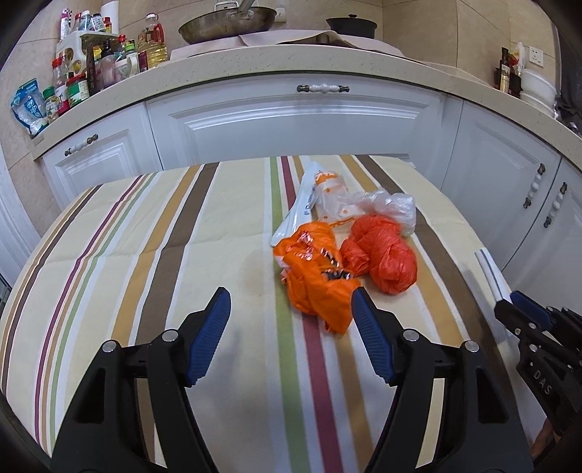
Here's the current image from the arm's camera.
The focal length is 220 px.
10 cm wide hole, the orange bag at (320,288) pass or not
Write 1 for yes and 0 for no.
1

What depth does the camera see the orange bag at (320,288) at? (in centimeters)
The orange bag at (320,288) sits about 13.7 cm away.

